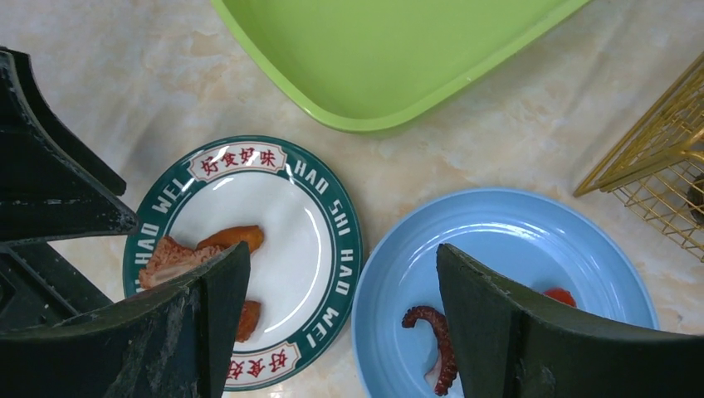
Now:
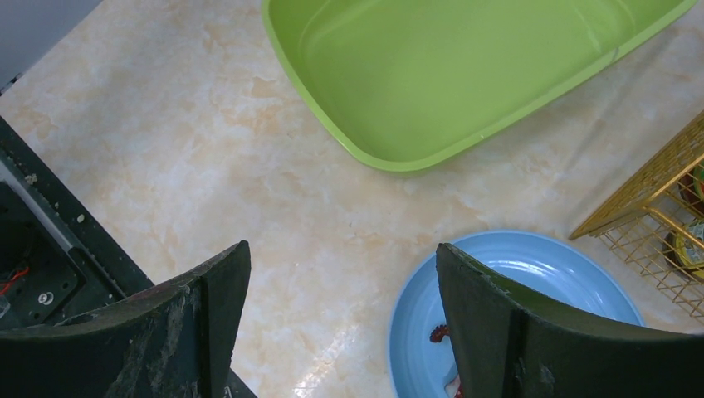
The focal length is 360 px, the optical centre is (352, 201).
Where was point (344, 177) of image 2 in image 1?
[307, 144]
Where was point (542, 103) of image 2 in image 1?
[540, 30]
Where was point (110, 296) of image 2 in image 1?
[47, 305]
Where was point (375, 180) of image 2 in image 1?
[345, 144]
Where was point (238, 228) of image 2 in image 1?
[189, 214]
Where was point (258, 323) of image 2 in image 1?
hidden
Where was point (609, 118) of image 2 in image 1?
[614, 49]
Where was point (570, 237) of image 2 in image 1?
[575, 194]
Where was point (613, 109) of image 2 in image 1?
[617, 39]
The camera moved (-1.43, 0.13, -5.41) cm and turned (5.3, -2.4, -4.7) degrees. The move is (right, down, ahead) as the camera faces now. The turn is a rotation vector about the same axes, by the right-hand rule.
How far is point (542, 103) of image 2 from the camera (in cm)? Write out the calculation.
Match in image 1: (540, 30)
Lens distortion: small
Corrected for the turn = (540, 30) rotated by (-5.3, 2.4, 4.7) degrees = (564, 82)
Disparity in x = 564 - 542 = 22 px
Pixels from centre = 564 - 352 = 212 px
Depth = (focal length * move right - pixels from centre * move ahead) / disparity = (360 * (-1.43) - 212 * (-5.41)) / 22 = (-514.8 - (-1146.92)) / 22 = 632.12 / 22 = 28.7 cm
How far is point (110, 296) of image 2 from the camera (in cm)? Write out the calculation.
Match in image 1: (47, 305)
Lens distortion: small
Corrected for the turn = (47, 305) rotated by (-5.3, 2.4, 4.7) degrees = (55, 313)
Disparity in x = 55 - 110 = -55 px
Pixels from centre = 55 - 352 = -297 px
Depth = (focal length * move right - pixels from centre * move ahead) / disparity = (360 * (-1.43) - (-297) * (-5.41)) / (-55) = (-514.8 - 1606.77) / (-55) = -2121.57 / (-55) = 38.6 cm
